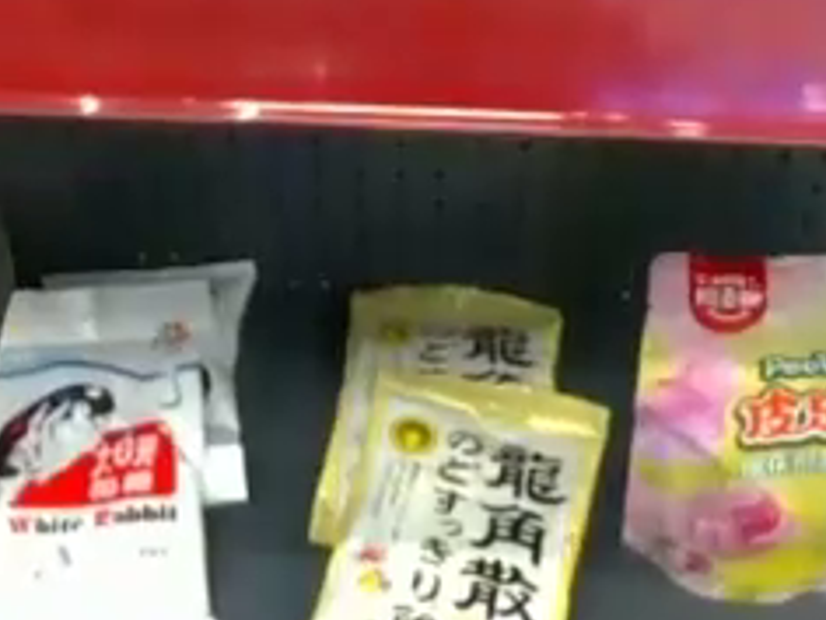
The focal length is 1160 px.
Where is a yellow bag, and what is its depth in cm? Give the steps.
Position in the image: (442, 611)
Opposite edges: (355, 511), (576, 565)
Span in pixels = √((576 − 355)² + (565 − 511)²) = 228 px
True span ≈ 12.0 cm
Depth = focal length × true span ÷ span in pixels = 1160 × 12.0 ÷ 228 = 61.1 cm
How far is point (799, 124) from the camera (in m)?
0.266
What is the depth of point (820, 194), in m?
0.690
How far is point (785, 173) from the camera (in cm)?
68.5
